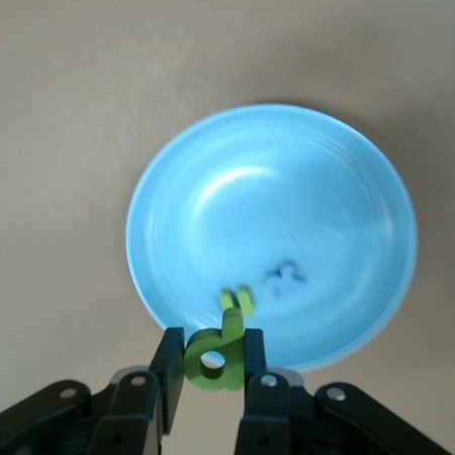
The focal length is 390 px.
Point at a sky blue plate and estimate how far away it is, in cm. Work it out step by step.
Pixel: (270, 198)
Endpoints: (138, 184), (410, 278)
Apparent span = √((410 − 138)² + (278 − 184)²) = 288 px
Real span ≈ 19.6 cm
Distance = focal length × real span ÷ apparent span = 390 × 19.6 ÷ 288 = 26.5 cm
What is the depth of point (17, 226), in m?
0.305
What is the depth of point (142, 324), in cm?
32.4
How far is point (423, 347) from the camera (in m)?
0.312
